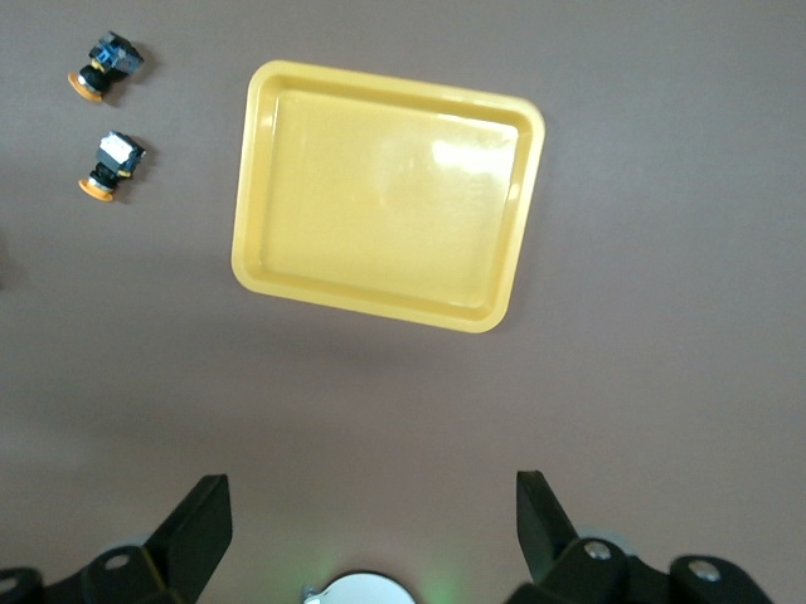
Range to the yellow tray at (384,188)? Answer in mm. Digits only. 576
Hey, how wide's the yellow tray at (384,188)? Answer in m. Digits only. 0.330
